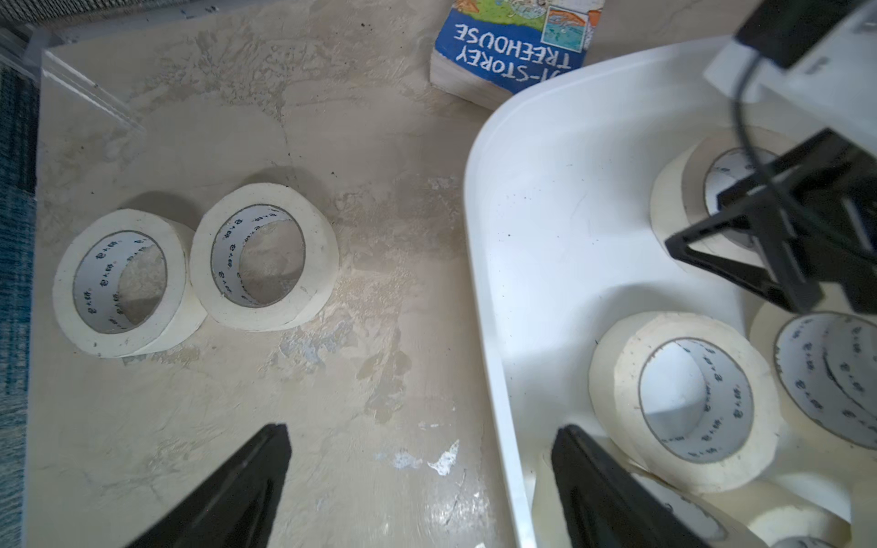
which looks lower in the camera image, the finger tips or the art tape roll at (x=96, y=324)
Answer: the finger tips
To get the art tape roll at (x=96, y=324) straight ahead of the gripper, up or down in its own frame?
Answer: down
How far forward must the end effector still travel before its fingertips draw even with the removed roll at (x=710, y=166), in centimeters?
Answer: 18.8
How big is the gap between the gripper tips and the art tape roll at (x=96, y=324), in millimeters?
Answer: 309
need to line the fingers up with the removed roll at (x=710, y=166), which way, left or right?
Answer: right
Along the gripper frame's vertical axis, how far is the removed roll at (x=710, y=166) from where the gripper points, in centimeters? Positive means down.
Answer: -4.5
